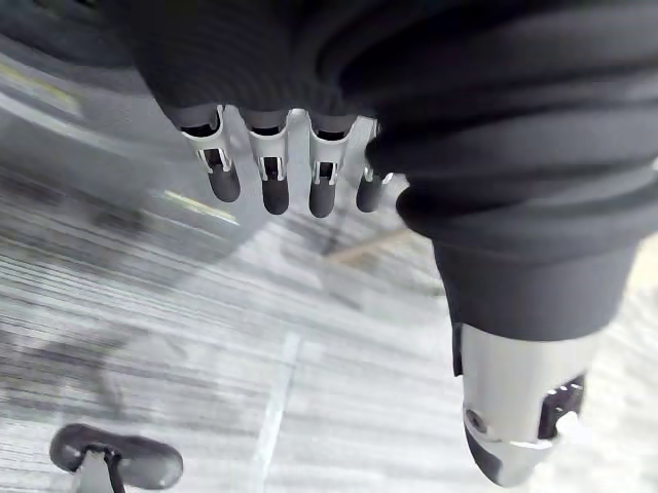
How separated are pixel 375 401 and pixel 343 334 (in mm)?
159

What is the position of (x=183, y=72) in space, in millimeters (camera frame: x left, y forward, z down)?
(36, 74, -44)

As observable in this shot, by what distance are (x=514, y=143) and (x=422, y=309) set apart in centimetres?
73.8

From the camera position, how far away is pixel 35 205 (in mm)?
457

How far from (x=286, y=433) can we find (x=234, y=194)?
1.776 ft

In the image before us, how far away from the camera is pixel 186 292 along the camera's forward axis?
1.729ft

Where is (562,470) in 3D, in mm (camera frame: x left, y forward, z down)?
(-661, 898, 629)

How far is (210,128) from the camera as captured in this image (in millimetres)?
121

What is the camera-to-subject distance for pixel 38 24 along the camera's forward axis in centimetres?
19.7

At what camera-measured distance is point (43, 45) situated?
212mm

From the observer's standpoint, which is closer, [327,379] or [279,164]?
[279,164]

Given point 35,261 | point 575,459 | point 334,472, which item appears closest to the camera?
point 35,261

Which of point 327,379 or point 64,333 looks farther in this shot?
point 327,379

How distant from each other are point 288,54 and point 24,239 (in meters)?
0.58

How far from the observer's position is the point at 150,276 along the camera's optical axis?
0.51m

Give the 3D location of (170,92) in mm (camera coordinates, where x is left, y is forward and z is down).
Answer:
(45, 84, -44)

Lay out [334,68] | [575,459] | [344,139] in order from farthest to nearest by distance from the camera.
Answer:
[575,459] > [344,139] > [334,68]

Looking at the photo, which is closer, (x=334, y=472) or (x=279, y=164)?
(x=279, y=164)

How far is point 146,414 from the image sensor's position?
478 millimetres

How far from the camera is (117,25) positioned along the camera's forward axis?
68 millimetres

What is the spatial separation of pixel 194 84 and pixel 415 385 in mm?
747

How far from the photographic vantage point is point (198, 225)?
550mm

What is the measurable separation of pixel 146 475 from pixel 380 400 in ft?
1.41
